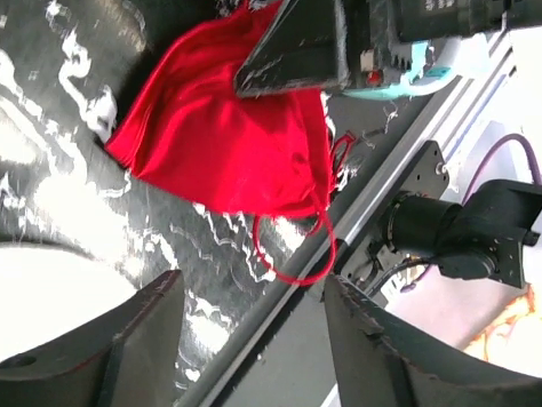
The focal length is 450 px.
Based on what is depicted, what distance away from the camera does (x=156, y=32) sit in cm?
28.9

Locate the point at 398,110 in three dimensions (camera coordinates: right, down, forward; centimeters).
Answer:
(13.2, -9.6, 46.8)

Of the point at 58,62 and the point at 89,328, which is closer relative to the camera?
the point at 89,328

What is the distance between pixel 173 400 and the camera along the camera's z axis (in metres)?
0.34

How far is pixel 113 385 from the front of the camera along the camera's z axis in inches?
3.22

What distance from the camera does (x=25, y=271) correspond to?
24.9cm

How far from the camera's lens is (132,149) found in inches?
11.09

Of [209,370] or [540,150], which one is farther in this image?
[540,150]

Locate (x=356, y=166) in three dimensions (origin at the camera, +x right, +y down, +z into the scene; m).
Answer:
(0.083, -0.036, 0.440)

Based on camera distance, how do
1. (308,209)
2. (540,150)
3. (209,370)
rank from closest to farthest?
1. (308,209)
2. (209,370)
3. (540,150)

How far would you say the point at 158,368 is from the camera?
0.12 metres

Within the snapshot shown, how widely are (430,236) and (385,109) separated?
0.13 metres

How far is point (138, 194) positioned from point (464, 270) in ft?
0.93

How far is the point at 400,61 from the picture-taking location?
0.875 feet

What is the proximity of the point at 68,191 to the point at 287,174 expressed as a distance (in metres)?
0.14

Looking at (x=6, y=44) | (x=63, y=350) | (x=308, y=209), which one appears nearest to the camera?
(x=63, y=350)

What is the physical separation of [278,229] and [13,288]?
0.679ft

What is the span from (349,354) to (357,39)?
0.20 meters

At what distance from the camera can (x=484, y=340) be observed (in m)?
0.68

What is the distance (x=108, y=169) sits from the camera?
0.28 m

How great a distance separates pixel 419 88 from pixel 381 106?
0.07 metres

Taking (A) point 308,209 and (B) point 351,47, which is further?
(A) point 308,209

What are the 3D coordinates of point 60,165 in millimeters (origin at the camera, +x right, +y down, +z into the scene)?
(-126, -23, 263)
